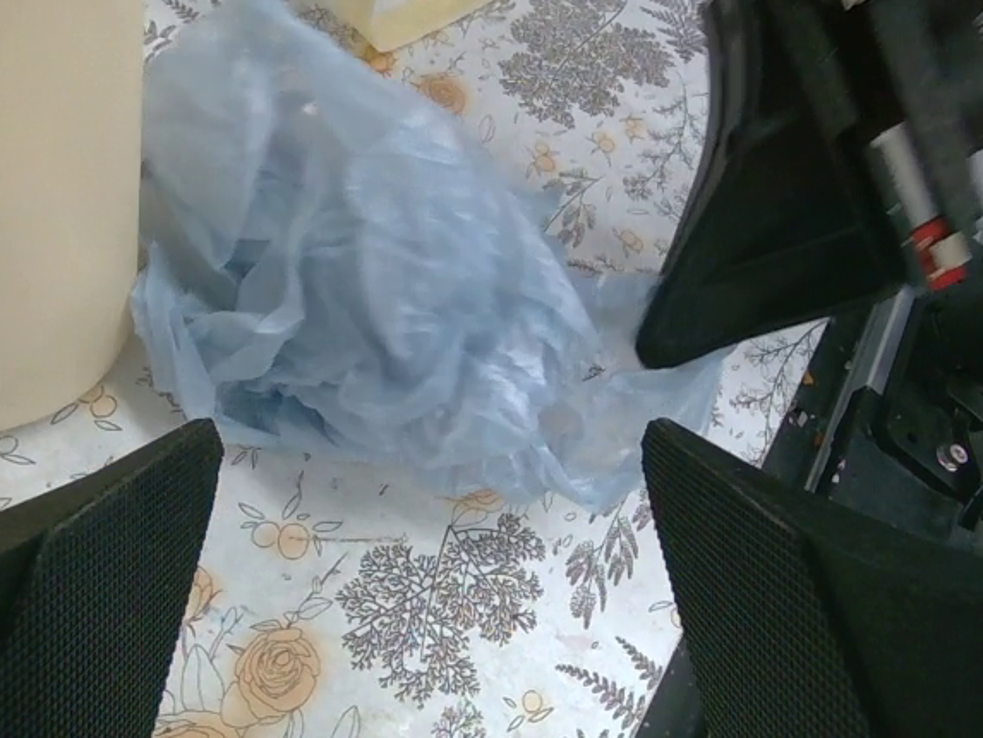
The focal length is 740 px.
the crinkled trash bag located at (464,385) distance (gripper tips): 5.6 cm
